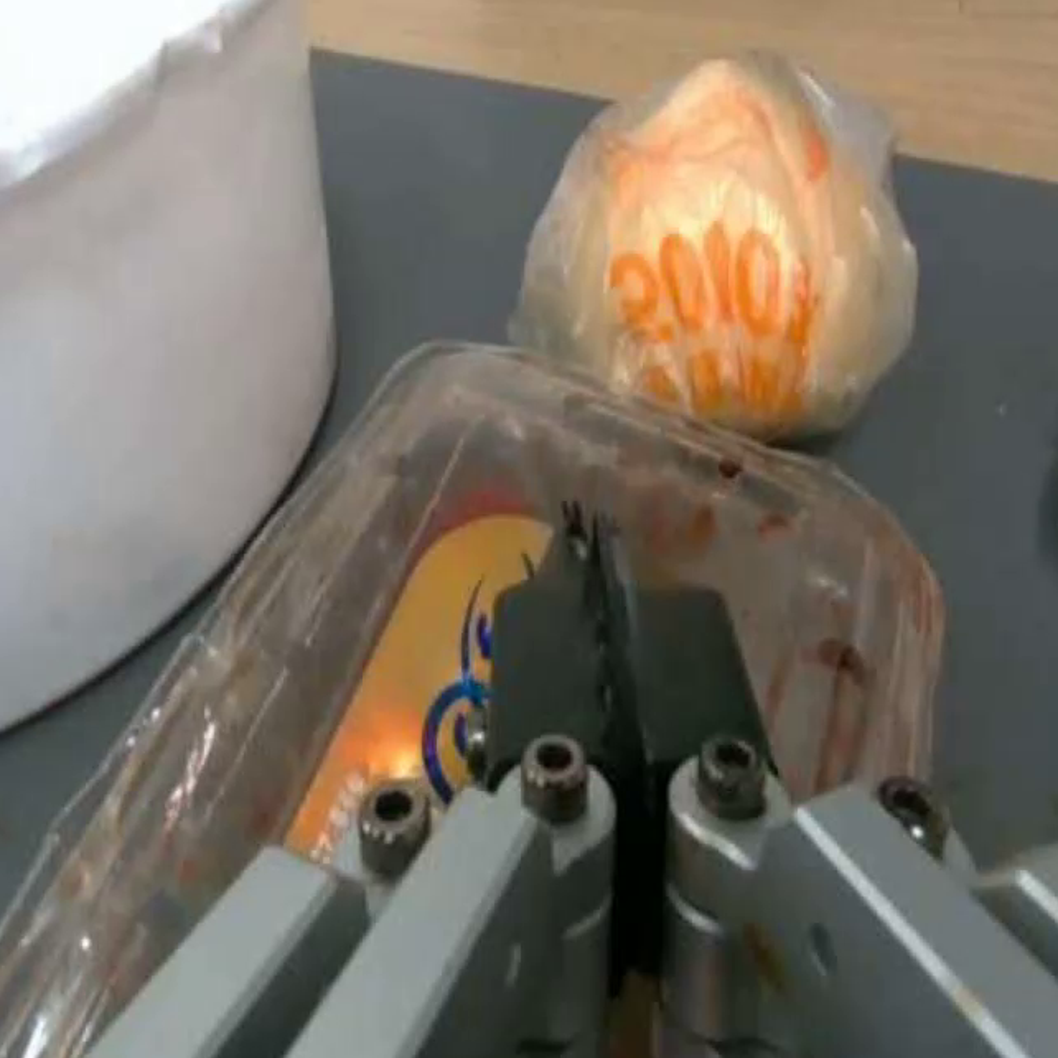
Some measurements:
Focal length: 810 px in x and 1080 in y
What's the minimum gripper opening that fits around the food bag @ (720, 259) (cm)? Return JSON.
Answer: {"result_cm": 8.3}
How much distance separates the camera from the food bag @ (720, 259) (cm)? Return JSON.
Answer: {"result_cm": 16.3}
